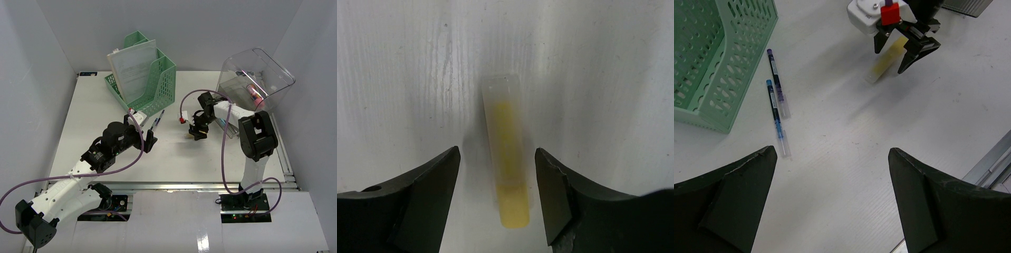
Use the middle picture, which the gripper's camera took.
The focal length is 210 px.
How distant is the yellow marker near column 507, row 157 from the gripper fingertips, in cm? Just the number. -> 0.9
